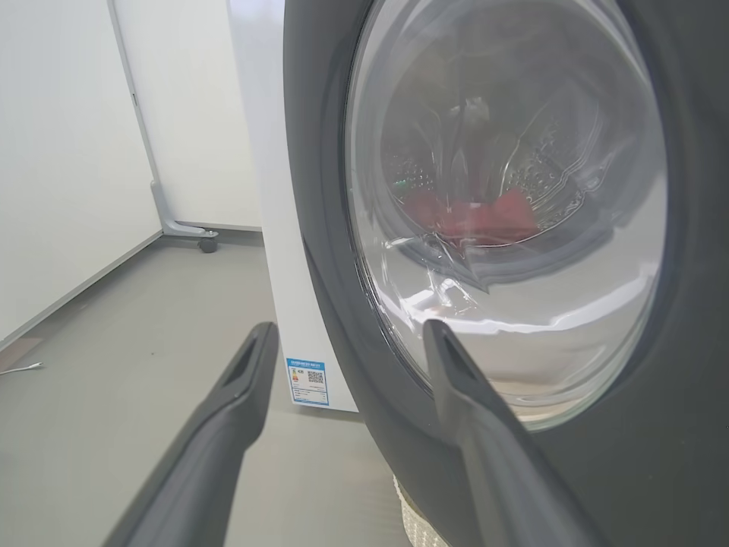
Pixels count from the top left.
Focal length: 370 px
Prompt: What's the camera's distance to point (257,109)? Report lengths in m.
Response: 0.376 m

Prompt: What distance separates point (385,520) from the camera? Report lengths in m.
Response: 0.490 m

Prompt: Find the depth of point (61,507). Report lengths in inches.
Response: 18.8 in

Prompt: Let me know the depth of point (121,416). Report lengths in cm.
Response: 61.0 cm

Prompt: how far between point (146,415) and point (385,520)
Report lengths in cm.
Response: 42.2 cm

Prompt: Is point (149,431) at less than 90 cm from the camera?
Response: yes

